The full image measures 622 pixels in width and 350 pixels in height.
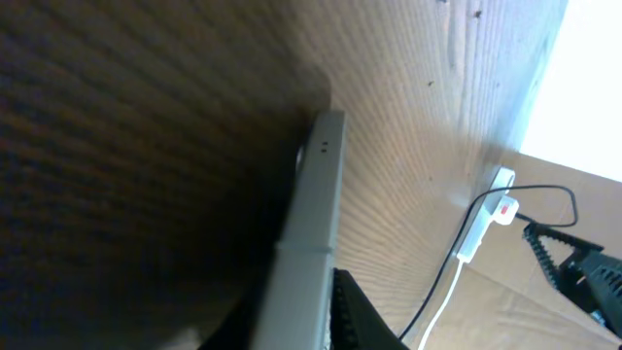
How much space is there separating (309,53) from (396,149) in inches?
3.29

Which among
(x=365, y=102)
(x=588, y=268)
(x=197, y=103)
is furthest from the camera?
(x=588, y=268)

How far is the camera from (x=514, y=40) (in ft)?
0.885

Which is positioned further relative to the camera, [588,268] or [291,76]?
[588,268]

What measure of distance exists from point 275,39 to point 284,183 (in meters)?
0.039

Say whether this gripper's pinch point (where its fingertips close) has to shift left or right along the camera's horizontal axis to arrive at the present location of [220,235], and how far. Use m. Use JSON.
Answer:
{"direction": "left", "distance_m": 0.022}

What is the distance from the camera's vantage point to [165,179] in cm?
6.1

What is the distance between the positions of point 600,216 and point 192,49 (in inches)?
45.13

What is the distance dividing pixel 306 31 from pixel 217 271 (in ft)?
0.212

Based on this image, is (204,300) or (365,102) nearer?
(204,300)

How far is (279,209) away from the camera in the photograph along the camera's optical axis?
0.094 meters

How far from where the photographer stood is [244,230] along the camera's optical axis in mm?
85

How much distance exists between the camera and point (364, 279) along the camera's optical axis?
0.194m

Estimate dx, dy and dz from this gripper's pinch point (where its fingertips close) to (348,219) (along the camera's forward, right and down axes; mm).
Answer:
(42, 16, -15)

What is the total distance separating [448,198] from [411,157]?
0.553 ft

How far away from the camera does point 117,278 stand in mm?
61

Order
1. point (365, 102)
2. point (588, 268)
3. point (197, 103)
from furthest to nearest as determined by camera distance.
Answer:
point (588, 268), point (365, 102), point (197, 103)

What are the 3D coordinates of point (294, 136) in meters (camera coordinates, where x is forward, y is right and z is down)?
(0.087, -0.005, -0.011)

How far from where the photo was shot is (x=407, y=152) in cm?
16.4

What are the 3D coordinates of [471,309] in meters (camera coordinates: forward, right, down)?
(0.949, 0.480, 0.405)

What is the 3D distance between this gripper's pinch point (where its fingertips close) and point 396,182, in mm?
91

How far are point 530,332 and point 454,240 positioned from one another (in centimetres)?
63.3

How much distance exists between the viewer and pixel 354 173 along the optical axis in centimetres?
12.3

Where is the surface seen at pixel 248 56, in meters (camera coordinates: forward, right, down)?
(0.065, -0.013, -0.025)

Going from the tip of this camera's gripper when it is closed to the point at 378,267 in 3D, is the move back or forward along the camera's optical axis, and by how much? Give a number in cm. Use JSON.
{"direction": "forward", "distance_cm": 11.2}

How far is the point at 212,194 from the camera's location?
7.2 cm
